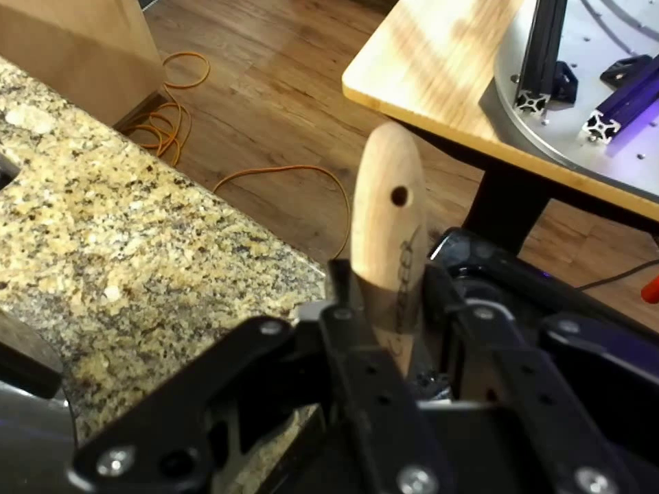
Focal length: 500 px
Estimate the camera's range to pixel (236, 91). (Unit: millimeters)
Answer: The distance from the camera to pixel (236, 91) comes out to 1723 mm.
how far away is pixel (74, 250) from pixel (236, 91)
(Unit: millimeters)
Answer: Going straight from pixel (236, 91) to pixel (74, 250) covers 1383 mm.
Does pixel (377, 291) lie farther from the camera than pixel (559, 311)? Answer yes or no.
Answer: no
Camera distance of pixel (114, 251)? (Unit: millimeters)
Answer: The distance between the lens and pixel (114, 251) is 452 mm.
